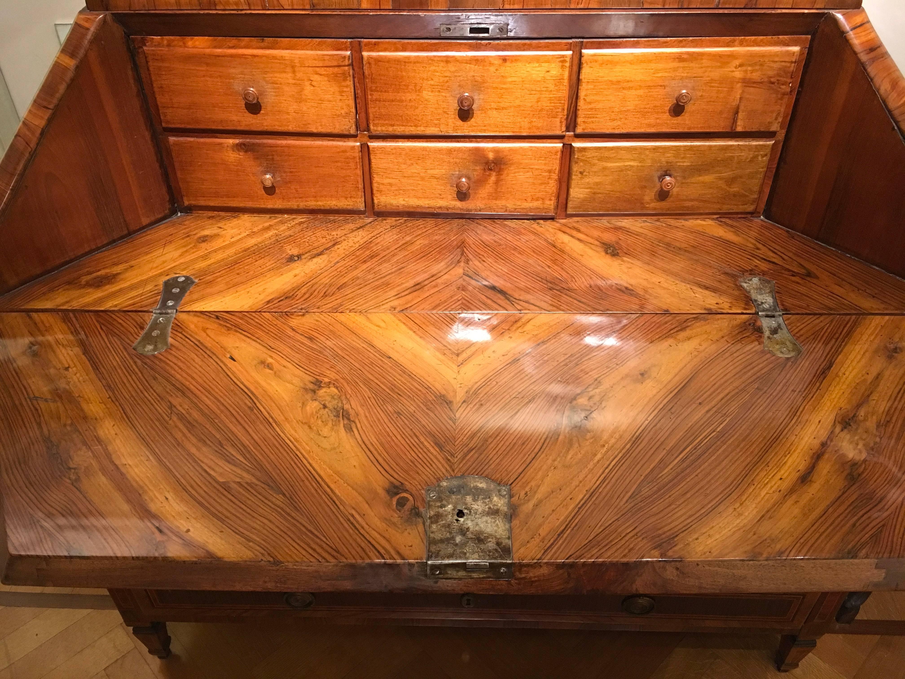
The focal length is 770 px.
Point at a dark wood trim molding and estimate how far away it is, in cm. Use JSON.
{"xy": [433, 20], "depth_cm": 104.4}
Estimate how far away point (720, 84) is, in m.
1.086
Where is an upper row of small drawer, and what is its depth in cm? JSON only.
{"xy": [471, 86], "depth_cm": 109.2}
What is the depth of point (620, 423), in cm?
88.6
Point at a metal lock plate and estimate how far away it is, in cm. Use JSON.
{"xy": [469, 530], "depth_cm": 80.2}
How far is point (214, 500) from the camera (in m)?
0.821
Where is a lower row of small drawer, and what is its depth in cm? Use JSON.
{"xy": [473, 173], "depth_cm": 116.7}
